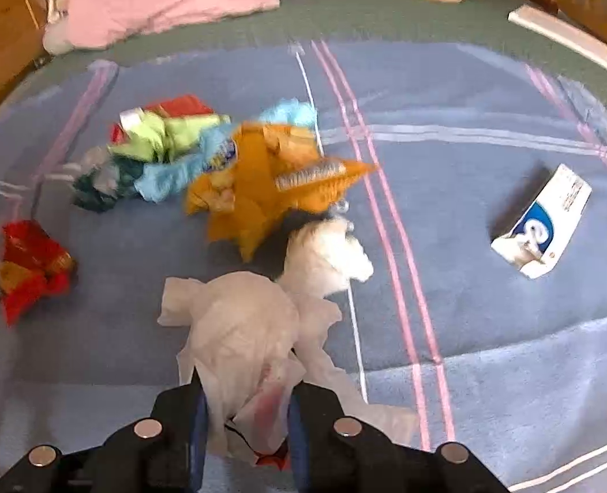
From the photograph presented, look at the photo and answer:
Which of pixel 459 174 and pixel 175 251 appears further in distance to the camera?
pixel 459 174

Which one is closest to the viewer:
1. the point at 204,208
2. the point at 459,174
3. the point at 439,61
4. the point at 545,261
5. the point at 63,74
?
the point at 545,261

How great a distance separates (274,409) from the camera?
0.338ft

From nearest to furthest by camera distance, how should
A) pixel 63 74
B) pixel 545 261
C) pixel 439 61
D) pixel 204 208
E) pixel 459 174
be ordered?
1. pixel 545 261
2. pixel 204 208
3. pixel 459 174
4. pixel 439 61
5. pixel 63 74

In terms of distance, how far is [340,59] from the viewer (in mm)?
443

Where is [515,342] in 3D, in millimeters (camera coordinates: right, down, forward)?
(137, 56, 190)

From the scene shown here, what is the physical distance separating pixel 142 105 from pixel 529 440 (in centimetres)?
50.0

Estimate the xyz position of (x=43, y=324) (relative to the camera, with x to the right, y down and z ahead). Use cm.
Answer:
(-18.6, 5.5, 20.1)

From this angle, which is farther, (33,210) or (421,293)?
(33,210)

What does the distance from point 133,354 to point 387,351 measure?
5.95 inches

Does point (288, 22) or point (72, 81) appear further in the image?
point (288, 22)

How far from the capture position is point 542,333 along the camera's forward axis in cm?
19.2

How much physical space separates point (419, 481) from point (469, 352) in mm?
145

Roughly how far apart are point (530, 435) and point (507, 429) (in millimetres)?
18

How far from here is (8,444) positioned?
14.2 cm

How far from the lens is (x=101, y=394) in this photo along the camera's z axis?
172mm

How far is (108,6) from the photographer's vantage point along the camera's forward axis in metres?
0.575

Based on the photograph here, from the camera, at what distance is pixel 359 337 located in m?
0.198

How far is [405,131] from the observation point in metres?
0.327

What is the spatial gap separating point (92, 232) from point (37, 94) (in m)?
0.488

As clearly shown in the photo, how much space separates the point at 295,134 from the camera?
243 millimetres

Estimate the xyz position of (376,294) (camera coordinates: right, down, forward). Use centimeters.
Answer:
(4.6, 2.9, 21.6)

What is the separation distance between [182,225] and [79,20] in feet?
2.376
